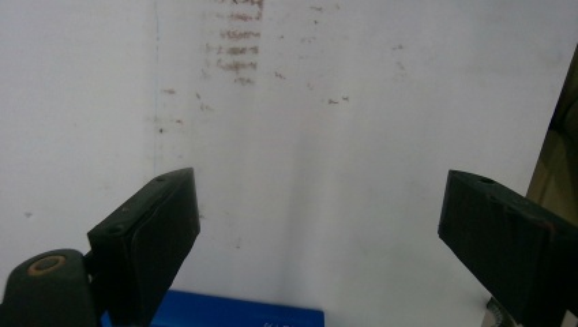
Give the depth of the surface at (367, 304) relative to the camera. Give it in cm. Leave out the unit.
26.0
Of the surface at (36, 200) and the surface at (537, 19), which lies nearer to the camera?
surface at (537, 19)
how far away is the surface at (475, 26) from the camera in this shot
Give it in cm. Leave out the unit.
20.8
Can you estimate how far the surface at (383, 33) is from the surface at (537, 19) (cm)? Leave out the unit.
10.6
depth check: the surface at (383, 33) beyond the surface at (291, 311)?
no
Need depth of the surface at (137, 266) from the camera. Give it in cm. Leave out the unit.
6.3
